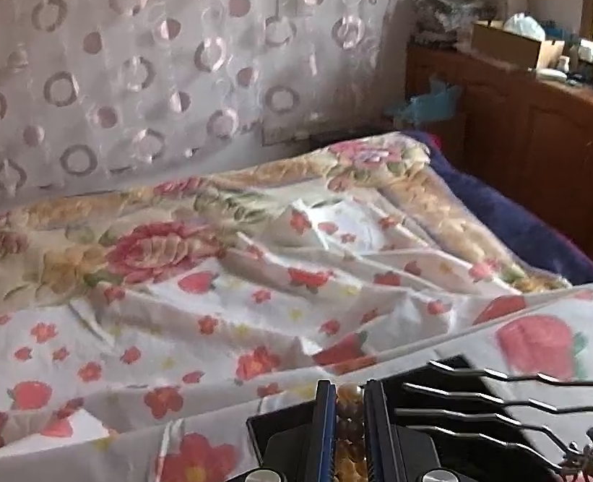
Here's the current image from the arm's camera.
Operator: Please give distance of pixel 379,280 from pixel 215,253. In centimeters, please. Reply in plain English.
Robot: From pixel 379,280 to pixel 215,253 it is 34.8 centimeters.
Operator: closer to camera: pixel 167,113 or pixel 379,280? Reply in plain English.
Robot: Of pixel 167,113 and pixel 379,280, the one in front from the camera's view is pixel 379,280.
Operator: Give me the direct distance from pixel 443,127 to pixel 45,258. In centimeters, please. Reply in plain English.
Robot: The estimated distance from pixel 45,258 to pixel 443,127 is 151.7 centimeters.
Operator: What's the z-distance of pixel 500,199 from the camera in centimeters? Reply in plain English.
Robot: The depth at pixel 500,199 is 106.5 centimeters.
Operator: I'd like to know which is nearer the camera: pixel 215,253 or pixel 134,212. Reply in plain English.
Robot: Of pixel 215,253 and pixel 134,212, the shallower in depth is pixel 215,253.
